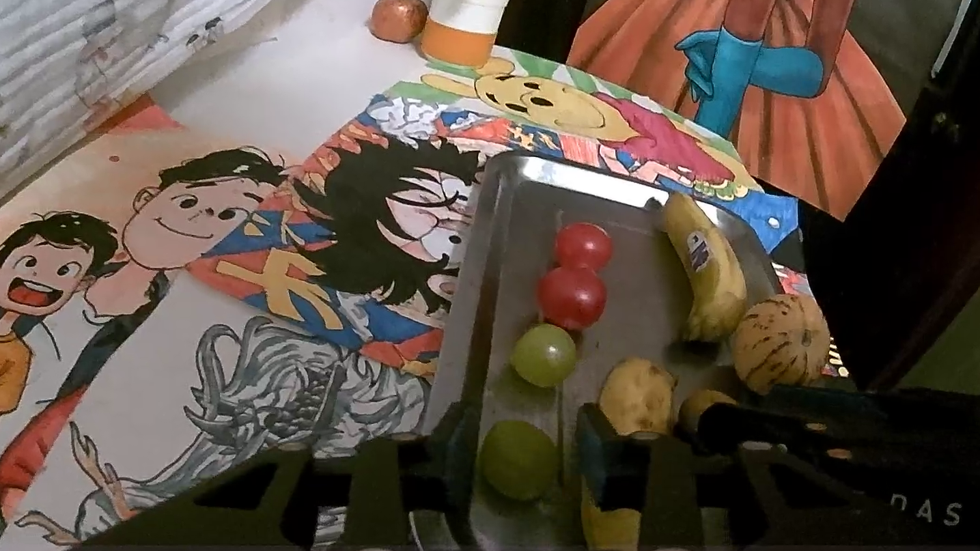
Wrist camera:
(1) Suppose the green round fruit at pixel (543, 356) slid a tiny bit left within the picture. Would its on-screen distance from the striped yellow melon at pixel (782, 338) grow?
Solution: yes
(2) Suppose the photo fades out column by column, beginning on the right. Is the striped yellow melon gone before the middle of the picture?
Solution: yes
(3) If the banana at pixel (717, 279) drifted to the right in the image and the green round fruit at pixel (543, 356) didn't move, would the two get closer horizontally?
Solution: no
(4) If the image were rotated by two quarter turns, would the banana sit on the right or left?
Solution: left
